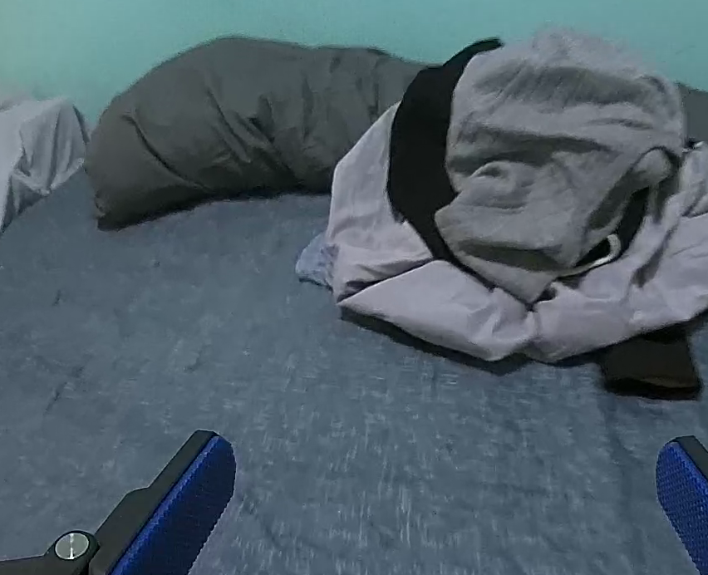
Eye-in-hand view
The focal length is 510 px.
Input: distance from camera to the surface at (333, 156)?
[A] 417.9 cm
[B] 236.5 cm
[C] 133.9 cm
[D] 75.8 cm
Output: D
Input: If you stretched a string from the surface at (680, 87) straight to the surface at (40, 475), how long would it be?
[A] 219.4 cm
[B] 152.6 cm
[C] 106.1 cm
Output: C
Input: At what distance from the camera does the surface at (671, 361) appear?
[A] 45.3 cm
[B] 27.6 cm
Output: A
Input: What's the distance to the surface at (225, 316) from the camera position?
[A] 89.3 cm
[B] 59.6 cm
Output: B
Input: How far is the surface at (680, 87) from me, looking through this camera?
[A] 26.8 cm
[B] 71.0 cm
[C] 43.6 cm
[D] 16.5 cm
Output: B
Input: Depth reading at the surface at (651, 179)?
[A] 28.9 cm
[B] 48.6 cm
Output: B
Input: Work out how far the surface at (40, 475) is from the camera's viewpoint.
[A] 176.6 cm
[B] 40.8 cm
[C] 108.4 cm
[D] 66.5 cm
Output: B
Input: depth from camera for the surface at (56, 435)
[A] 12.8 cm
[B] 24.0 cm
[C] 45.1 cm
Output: C
